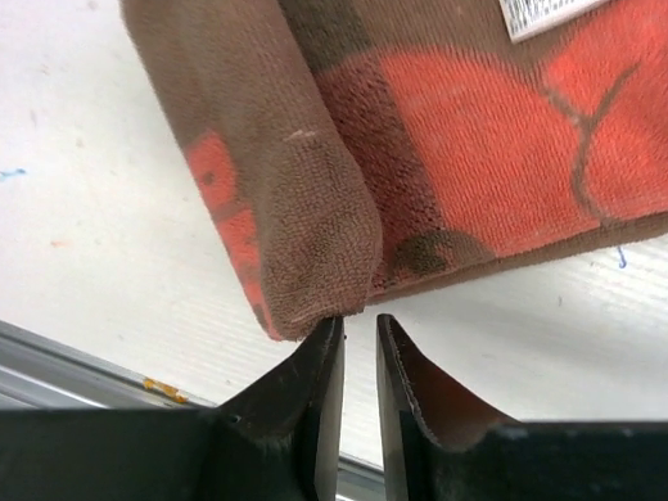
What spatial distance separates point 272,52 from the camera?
150mm

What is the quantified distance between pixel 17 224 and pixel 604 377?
0.271 metres

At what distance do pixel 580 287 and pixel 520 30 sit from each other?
0.094 metres

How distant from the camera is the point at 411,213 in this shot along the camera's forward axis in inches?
6.88

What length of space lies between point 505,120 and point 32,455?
155mm

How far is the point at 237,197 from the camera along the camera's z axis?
16.9cm

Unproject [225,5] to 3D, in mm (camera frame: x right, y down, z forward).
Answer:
(-32, -72, 152)

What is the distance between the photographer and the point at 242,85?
155 millimetres

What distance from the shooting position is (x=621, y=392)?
0.622 feet

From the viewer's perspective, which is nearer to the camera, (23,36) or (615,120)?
(615,120)

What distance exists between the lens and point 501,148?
0.162m

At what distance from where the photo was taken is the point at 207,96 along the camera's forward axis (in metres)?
0.166

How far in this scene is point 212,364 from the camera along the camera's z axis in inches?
9.53

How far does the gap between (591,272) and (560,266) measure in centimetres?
1.1

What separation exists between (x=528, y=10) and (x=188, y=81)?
0.351 feet

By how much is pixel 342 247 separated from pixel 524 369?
103 millimetres

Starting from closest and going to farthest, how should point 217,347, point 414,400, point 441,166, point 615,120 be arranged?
1. point 414,400
2. point 615,120
3. point 441,166
4. point 217,347

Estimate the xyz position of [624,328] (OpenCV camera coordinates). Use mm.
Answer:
(110, 29, 182)

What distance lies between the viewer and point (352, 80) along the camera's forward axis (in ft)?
0.556

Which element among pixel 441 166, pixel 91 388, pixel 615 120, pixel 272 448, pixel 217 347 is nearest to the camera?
pixel 272 448

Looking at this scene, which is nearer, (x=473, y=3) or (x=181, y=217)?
(x=473, y=3)

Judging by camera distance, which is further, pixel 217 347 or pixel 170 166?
pixel 217 347

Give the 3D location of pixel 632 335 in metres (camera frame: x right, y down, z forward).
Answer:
(0.113, 0.032, 0.182)
